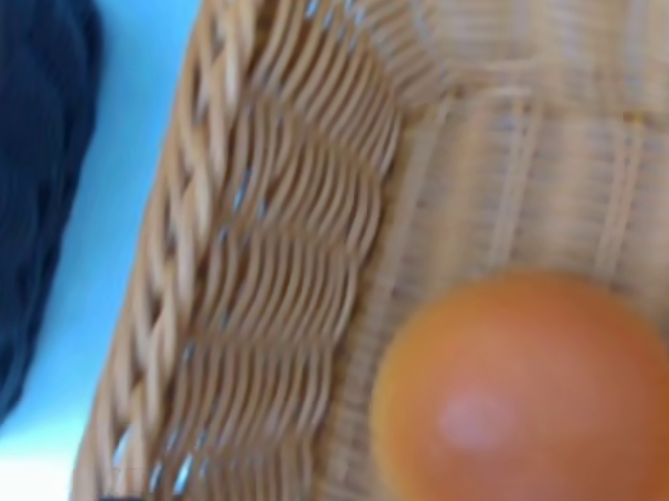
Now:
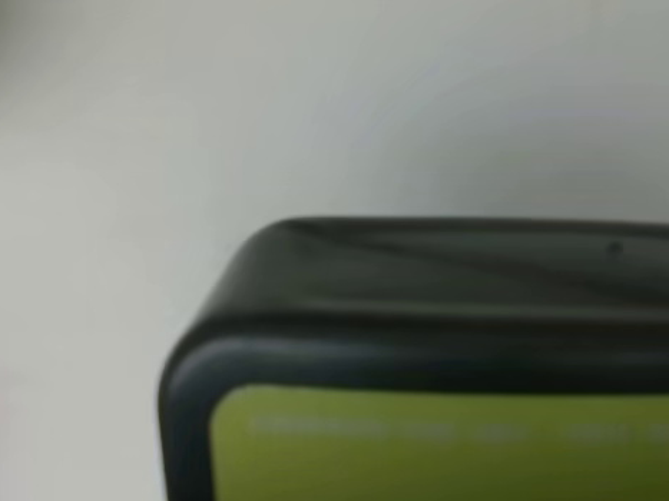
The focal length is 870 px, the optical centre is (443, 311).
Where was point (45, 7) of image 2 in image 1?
out of view
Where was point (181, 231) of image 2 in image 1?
out of view
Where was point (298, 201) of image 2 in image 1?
out of view
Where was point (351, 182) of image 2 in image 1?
out of view
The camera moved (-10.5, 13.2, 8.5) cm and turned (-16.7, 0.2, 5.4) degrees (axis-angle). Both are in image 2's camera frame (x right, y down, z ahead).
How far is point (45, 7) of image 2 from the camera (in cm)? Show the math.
Match in image 1: out of view, so can't triangulate
Depth by eye ≈ 17.4 cm
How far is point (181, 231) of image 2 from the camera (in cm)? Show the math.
Match in image 1: out of view, so can't triangulate
Depth by eye ≈ 18.6 cm
